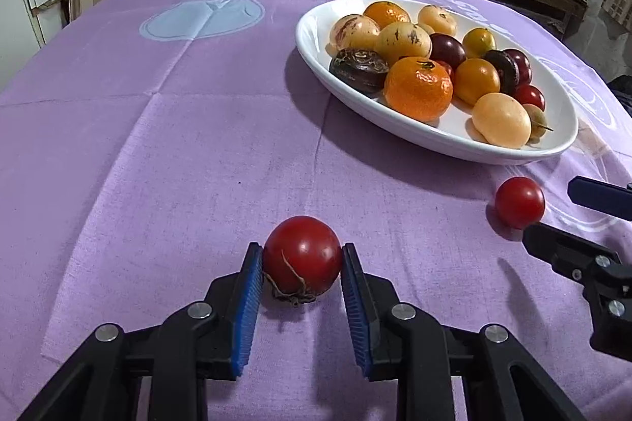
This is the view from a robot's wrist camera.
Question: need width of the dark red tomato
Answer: ~0.030 metres.

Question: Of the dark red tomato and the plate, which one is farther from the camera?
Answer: The plate.

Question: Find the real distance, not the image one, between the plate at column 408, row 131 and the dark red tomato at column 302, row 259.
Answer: ~0.094 metres.

